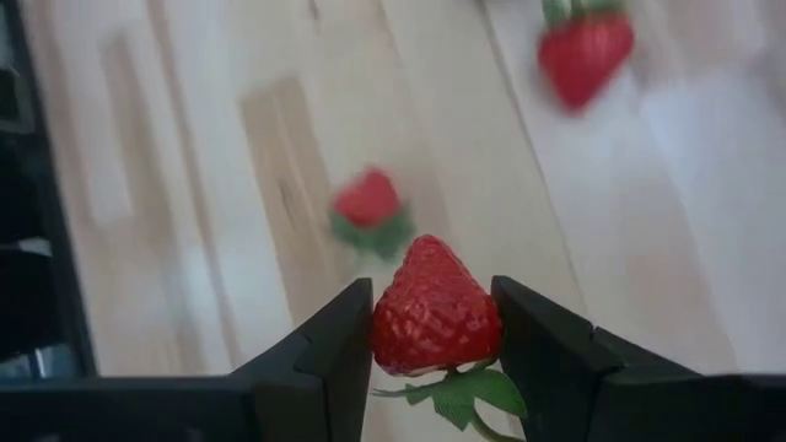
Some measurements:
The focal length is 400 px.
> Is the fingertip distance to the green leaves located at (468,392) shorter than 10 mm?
No.
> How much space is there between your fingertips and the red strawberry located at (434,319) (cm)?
1.9 cm.
